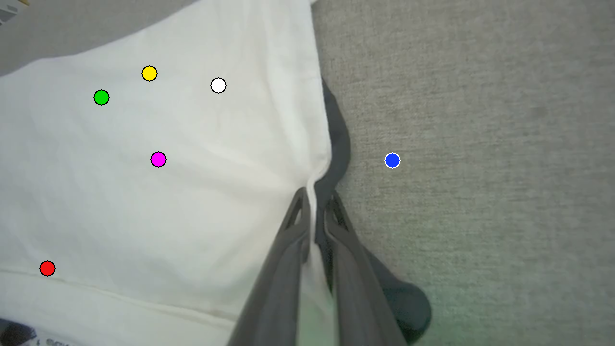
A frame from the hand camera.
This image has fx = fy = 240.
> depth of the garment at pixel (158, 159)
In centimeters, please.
13.9
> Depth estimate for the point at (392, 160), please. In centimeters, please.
9.5
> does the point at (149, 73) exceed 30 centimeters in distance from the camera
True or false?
False
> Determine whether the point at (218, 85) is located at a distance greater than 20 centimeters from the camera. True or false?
False
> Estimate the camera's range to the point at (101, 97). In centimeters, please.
15.3
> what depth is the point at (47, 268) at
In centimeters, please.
15.0
